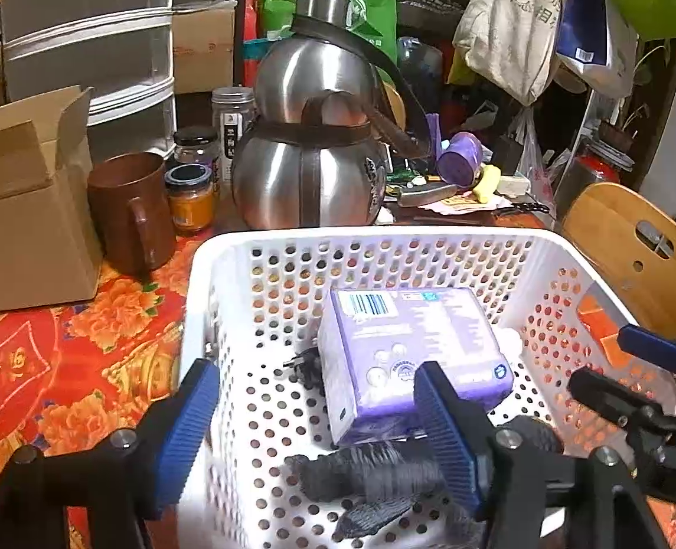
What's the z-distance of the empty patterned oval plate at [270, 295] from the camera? Not in frame.
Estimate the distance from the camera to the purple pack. 0.222 metres.
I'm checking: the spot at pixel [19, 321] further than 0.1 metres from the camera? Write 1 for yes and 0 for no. 1
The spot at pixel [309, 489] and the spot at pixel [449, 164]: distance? 0.493 metres.
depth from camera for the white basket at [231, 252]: 0.224 metres.
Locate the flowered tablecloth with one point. [78, 358]
